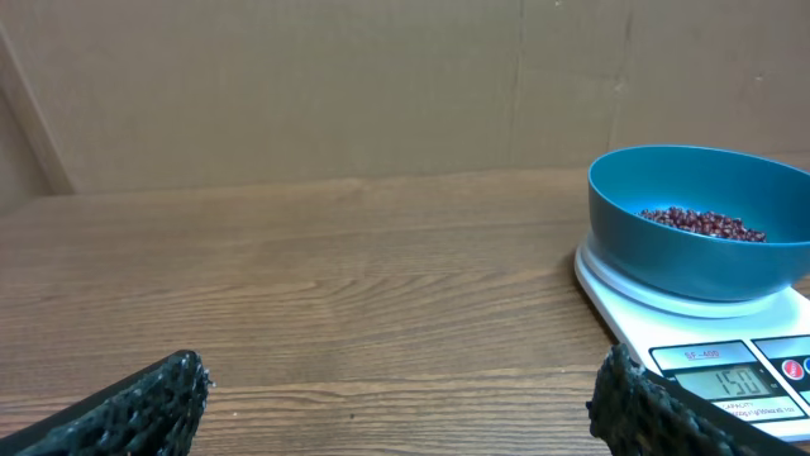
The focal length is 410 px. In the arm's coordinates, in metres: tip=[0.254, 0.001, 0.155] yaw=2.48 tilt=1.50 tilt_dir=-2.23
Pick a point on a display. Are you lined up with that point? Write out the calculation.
Display: at (729, 381)
Going straight down, the gripper lands: below the image
Gap right in the image ≈ 0.204 m
Gap up in the image ≈ 0.113 m
Image right, in the arm's axes = (cos(yaw), sin(yaw)) = (cos(2.48), sin(2.48)) = (-0.789, 0.614)
Image up, in the arm's axes = (-sin(yaw), cos(yaw)) = (-0.614, -0.789)
Move = gap right × image right + gap up × image up = 0.204 × (-0.789, 0.614) + 0.113 × (-0.614, -0.789) = (-0.230, 0.036) m
Goal = tip + move = (0.254, 0.001) + (-0.230, 0.036) = (0.024, 0.037) m
Length of the move = √((-0.230)² + 0.036²) = 0.233 m
Lined up (within 0.02 m)? 0.233 ≥ 0.02, so no
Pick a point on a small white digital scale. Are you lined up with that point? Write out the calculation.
Small white digital scale: at (724, 347)
Going straight down, the gripper lands: below the image
Gap right in the image ≈ 0.215 m
Gap up in the image ≈ 0.139 m
Image right, in the arm's axes = (cos(yaw), sin(yaw)) = (cos(2.48), sin(2.48)) = (-0.789, 0.614)
Image up, in the arm's axes = (-sin(yaw), cos(yaw)) = (-0.614, -0.789)
Move = gap right × image right + gap up × image up = 0.215 × (-0.789, 0.614) + 0.139 × (-0.614, -0.789) = (-0.255, 0.022) m
Goal = tip + move = (0.254, 0.001) + (-0.255, 0.022) = (-0.001, 0.023) m
Length of the move = √((-0.255)² + 0.022²) = 0.256 m
Lined up (within 0.02 m)? 0.256 ≥ 0.02, so no
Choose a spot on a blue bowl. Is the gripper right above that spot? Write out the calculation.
Blue bowl: at (704, 179)
Going straight down, the gripper lands: below the image
Gap right in the image ≈ 0.270 m
Gap up in the image ≈ 0.281 m
Image right, in the arm's axes = (cos(yaw), sin(yaw)) = (cos(2.48), sin(2.48)) = (-0.789, 0.614)
Image up, in the arm's axes = (-sin(yaw), cos(yaw)) = (-0.614, -0.789)
Move = gap right × image right + gap up × image up = 0.270 × (-0.789, 0.614) + 0.281 × (-0.614, -0.789) = (-0.386, -0.056) m
Goal = tip + move = (0.254, 0.001) + (-0.386, -0.056) = (-0.132, -0.055) m
Length of the move = √((-0.386)² + (-0.056)²) = 0.390 m
Lined up (within 0.02 m)? 0.390 ≥ 0.02, so no
